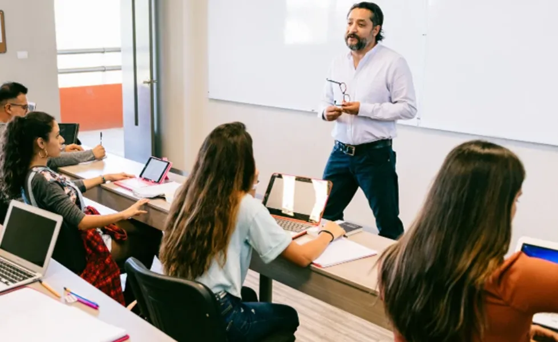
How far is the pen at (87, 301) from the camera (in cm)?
183.0
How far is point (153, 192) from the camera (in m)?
3.020
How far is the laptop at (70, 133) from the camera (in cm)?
400.0
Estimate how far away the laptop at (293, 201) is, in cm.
258.0
